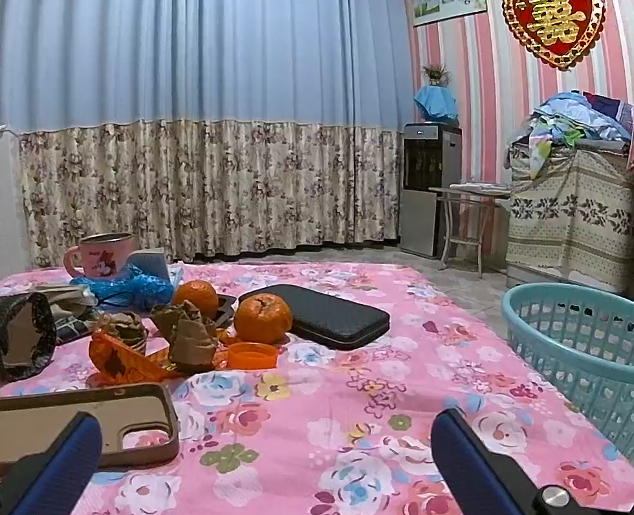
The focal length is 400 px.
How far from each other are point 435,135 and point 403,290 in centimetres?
262.6

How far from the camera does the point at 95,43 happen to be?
6.213ft

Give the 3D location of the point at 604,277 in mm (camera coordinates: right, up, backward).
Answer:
(1535, -59, -1704)

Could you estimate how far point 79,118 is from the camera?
195.2 cm

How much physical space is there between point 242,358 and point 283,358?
0.137 feet

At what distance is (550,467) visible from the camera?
0.593 feet

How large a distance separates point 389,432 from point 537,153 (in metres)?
2.217

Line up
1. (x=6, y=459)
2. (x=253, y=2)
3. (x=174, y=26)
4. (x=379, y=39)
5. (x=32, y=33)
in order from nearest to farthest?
1. (x=6, y=459)
2. (x=32, y=33)
3. (x=174, y=26)
4. (x=253, y=2)
5. (x=379, y=39)

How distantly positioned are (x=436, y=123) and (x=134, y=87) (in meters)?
2.120

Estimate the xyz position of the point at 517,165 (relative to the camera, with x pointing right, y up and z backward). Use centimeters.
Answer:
(119.9, 55.7, -210.9)

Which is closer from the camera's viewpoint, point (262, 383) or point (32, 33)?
point (262, 383)

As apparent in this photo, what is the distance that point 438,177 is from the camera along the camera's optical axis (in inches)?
113.57

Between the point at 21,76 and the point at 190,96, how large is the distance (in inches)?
43.07

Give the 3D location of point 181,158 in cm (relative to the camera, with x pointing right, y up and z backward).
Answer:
(-83.1, 63.7, -234.4)

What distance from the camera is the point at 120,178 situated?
7.151 feet

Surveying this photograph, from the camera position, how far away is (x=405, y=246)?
320.1cm

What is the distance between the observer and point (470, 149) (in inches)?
114.26

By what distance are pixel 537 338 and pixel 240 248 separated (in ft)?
8.316

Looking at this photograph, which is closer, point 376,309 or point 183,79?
point 376,309

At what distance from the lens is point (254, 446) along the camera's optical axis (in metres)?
0.204

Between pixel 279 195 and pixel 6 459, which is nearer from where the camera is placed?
pixel 6 459

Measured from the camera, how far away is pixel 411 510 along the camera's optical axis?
0.162m

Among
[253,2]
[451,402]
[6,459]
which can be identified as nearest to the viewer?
[6,459]
